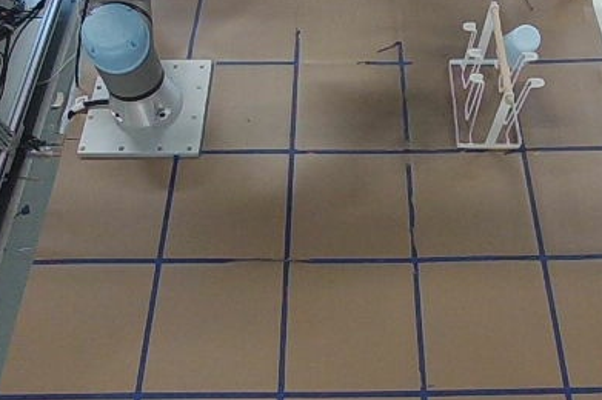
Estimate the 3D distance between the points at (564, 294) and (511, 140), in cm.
33.1
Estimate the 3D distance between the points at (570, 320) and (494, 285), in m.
0.14
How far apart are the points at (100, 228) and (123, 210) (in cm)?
5.4
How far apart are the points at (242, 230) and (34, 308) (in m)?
0.39
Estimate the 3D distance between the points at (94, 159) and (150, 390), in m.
0.49
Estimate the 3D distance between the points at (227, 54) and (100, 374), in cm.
72.3
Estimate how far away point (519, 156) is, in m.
1.17
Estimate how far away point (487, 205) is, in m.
1.12
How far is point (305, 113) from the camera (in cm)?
123.0
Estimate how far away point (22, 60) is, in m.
2.17
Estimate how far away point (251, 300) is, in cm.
102.4
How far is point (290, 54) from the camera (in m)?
1.31
